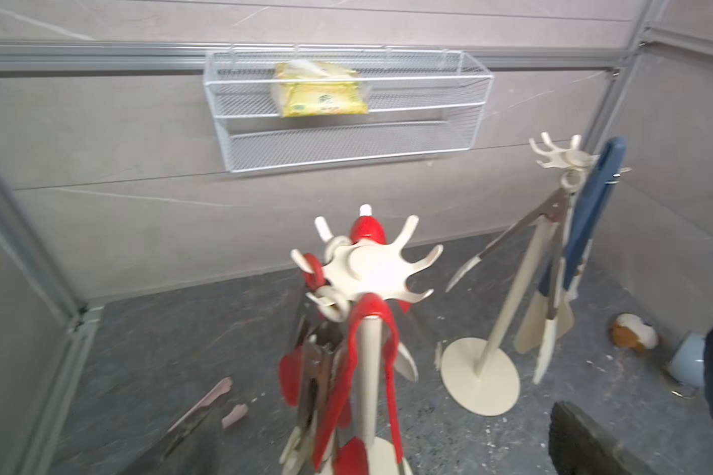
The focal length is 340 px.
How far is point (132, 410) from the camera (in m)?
0.523
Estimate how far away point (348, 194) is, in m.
0.751
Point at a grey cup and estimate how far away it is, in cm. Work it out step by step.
Position in the image: (688, 364)
Opposite edges: (685, 385), (687, 335)
Span in pixels = sqrt((687 - 685)^2 + (385 - 335)^2) = 50 px
Physical span: about 8.4 cm
Distance from the camera = focal length * physical span / span in pixels = 340 * 8.4 / 50 = 57.1 cm
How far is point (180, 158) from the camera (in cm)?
59.9
